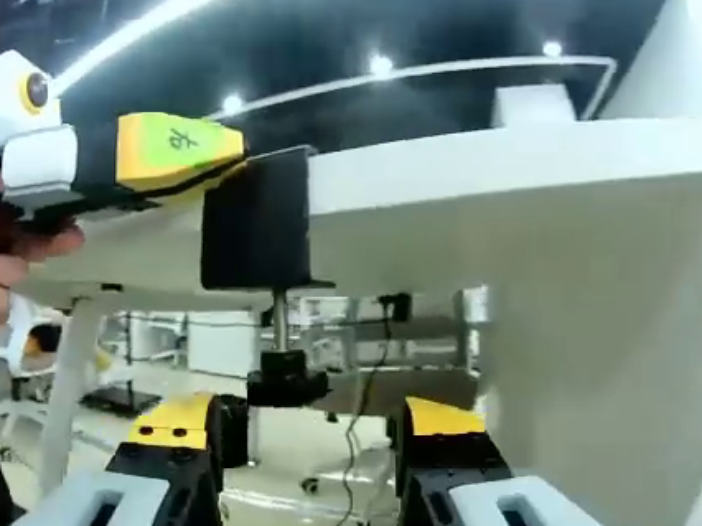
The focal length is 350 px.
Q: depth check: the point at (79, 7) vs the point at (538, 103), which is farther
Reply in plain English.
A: The more distant is the point at (538, 103).
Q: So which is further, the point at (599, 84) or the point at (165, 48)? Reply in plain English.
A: The point at (599, 84) is more distant.
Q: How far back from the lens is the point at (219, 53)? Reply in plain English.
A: 2.59 m.
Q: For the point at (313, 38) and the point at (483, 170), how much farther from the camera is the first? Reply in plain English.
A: It's 2.44 m farther away.
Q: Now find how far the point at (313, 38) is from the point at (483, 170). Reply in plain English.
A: About 3.12 m, straight-line.
